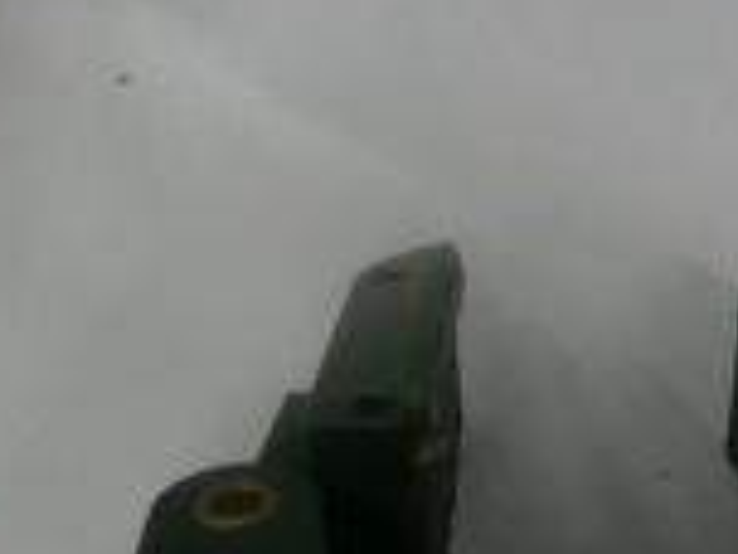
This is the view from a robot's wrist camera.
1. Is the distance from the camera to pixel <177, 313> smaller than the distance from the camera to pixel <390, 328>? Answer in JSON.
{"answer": false}
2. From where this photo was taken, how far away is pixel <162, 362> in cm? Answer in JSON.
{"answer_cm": 12.1}
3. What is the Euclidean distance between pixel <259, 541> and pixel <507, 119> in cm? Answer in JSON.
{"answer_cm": 8.2}
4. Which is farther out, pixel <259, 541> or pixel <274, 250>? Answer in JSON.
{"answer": "pixel <274, 250>"}
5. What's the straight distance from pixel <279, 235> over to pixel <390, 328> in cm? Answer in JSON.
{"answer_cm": 4.7}
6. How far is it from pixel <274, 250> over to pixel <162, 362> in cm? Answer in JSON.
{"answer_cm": 1.8}
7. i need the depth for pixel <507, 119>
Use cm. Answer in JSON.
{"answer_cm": 13.5}
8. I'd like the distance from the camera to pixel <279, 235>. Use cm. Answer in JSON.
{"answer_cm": 12.9}
